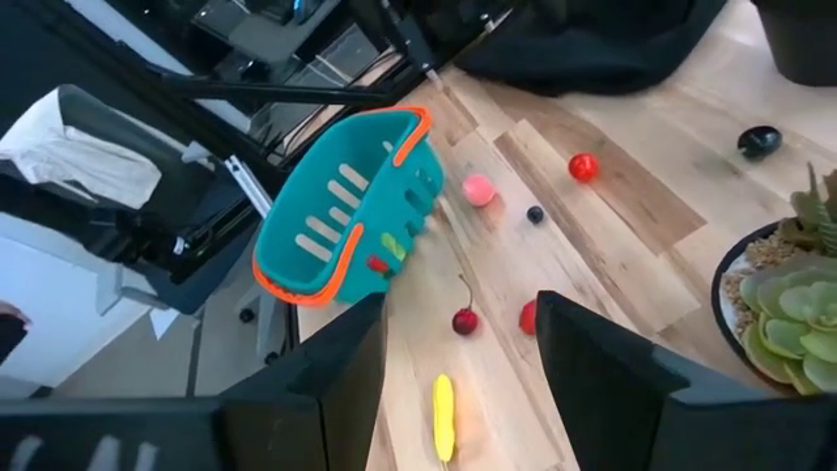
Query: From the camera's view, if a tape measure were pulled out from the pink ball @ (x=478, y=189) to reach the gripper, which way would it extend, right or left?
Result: left
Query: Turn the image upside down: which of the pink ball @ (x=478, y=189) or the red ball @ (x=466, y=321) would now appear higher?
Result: the red ball
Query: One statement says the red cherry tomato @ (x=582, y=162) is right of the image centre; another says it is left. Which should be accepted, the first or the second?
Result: the first
